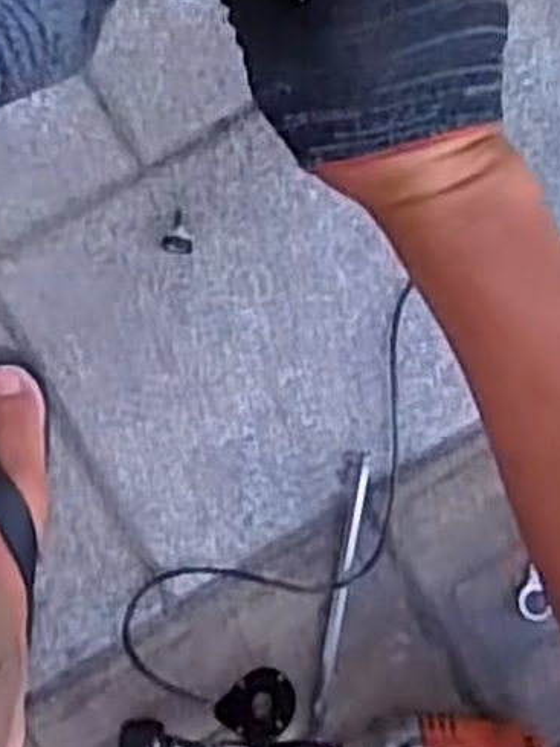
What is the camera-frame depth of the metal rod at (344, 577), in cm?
71.9
